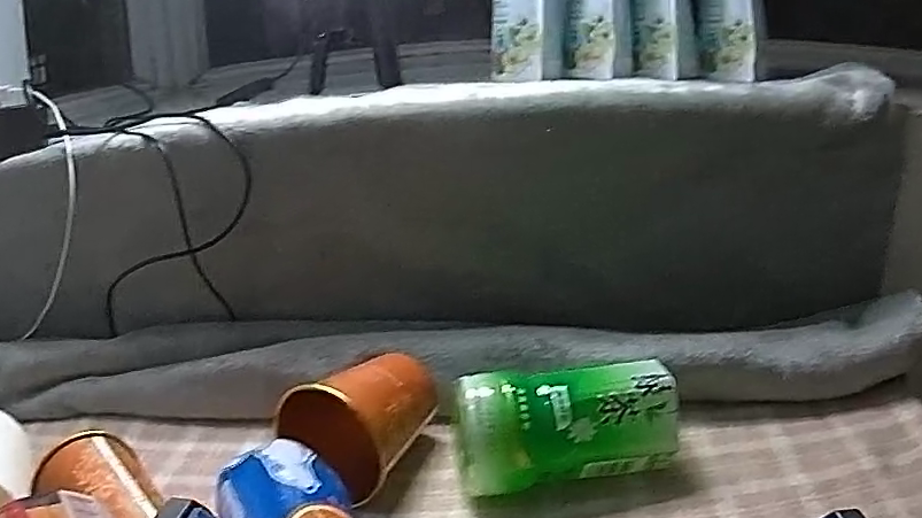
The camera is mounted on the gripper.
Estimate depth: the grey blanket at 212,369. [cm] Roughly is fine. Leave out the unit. 45
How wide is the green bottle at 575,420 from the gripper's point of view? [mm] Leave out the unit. 58
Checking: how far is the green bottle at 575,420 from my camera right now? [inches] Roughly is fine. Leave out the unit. 14
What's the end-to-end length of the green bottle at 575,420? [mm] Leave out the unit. 119
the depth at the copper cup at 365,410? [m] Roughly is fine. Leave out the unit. 0.36
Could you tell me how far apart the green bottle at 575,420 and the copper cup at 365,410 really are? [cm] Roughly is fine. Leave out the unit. 11
